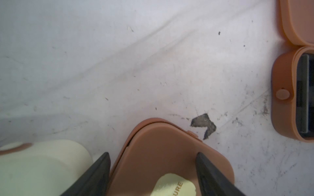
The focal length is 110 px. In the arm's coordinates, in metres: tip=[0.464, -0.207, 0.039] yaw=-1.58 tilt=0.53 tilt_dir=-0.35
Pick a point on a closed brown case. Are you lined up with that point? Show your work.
Closed brown case: at (161, 135)
Spot straight below the gripper: (154, 159)
Offset right in the picture ≈ 0.005 m
Offset up in the picture ≈ 0.020 m
Picture right, in the arm's axes = (cos(yaw), sin(yaw)) = (cos(-1.58), sin(-1.58)) = (-0.009, -1.000)
Picture up, in the arm's axes = (-sin(yaw), cos(yaw)) = (1.000, -0.009)
Move = offset right × picture right + offset up × picture up = 0.005 × (-0.009, -1.000) + 0.020 × (1.000, -0.009) = (0.020, -0.005) m
Goal = tip + move = (0.464, -0.207) + (0.020, -0.005) = (0.484, -0.212) m
Distance to move = √(0.020² + (-0.005)²) = 0.021 m
Lined up (within 0.02 m)? 0.021 ≥ 0.02, so no
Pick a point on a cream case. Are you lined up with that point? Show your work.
Cream case: at (42, 161)
Spot straight below the gripper: (154, 159)
Offset right in the picture ≈ -0.078 m
Offset up in the picture ≈ 0.009 m
Picture right, in the arm's axes = (cos(yaw), sin(yaw)) = (cos(-1.58), sin(-1.58)) = (-0.009, -1.000)
Picture up, in the arm's axes = (-sin(yaw), cos(yaw)) = (1.000, -0.009)
Move = offset right × picture right + offset up × picture up = -0.078 × (-0.009, -1.000) + 0.009 × (1.000, -0.009) = (0.010, 0.078) m
Goal = tip + move = (0.464, -0.207) + (0.010, 0.078) = (0.474, -0.129) m
Distance to move = √(0.010² + 0.078²) = 0.079 m
Lined up (within 0.02 m)? 0.079 ≥ 0.02, so no
